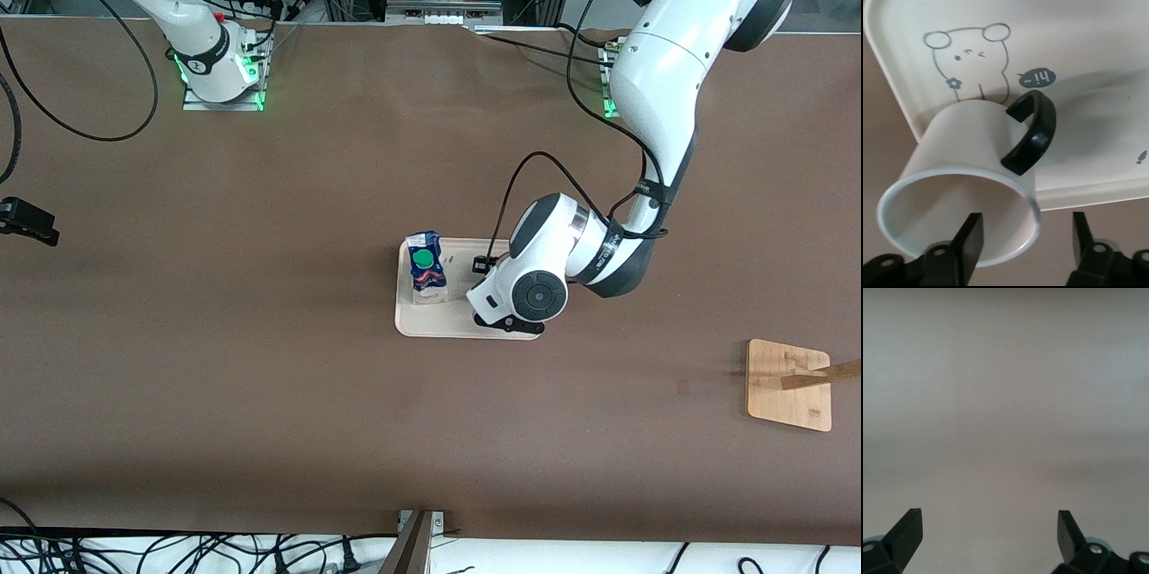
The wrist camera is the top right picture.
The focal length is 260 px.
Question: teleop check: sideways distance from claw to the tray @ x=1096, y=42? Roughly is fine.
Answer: Right 5 centimetres.

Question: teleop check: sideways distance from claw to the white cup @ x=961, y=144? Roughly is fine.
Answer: Left 4 centimetres.

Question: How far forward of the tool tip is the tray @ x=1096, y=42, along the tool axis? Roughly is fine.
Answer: 4 centimetres.

